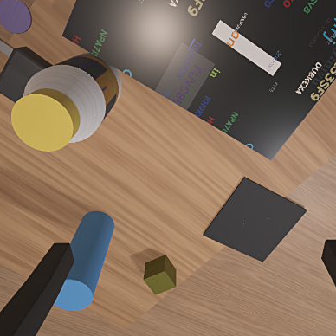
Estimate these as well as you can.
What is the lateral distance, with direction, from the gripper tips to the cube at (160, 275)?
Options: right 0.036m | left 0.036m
left 0.036m
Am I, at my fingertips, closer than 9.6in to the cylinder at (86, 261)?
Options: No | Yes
Yes
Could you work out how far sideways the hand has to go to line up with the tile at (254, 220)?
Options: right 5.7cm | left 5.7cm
right 5.7cm
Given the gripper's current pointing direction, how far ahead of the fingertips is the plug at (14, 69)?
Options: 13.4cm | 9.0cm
13.4cm
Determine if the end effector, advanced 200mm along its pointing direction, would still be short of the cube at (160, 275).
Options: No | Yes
No
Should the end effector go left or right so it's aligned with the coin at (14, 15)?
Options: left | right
left
